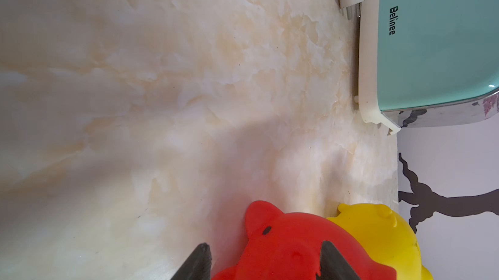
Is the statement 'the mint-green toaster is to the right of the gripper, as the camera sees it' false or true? true
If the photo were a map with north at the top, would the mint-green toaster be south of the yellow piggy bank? no
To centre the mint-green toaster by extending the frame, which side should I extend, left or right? right
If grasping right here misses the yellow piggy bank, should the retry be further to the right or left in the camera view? right
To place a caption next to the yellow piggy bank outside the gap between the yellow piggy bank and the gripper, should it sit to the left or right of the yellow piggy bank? right
